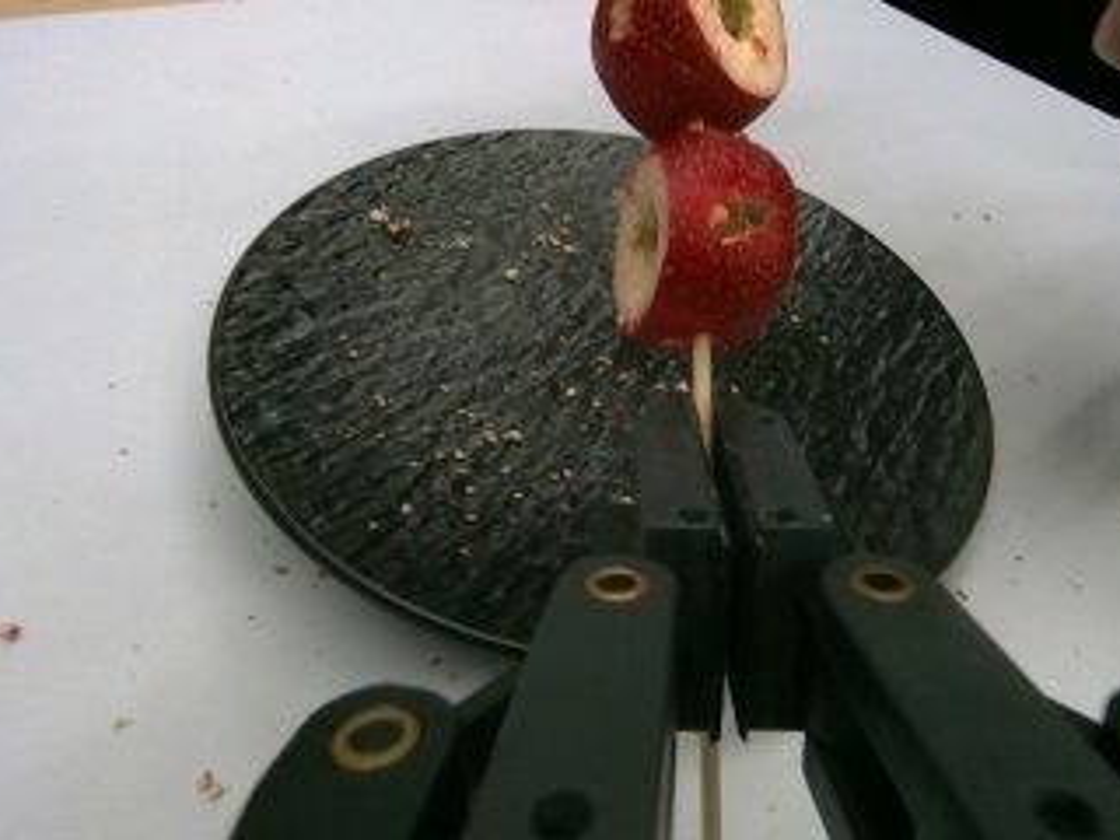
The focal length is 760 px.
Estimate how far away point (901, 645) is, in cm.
6.2
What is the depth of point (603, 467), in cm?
19.1
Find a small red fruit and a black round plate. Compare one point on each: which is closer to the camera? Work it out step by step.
Small red fruit: pixel (705, 222), depth ≈ 8.4 cm
Black round plate: pixel (432, 383), depth ≈ 20.0 cm
Compare the depths: 8.4 < 20.0
Closer to the camera: small red fruit
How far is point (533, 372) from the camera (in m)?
0.211
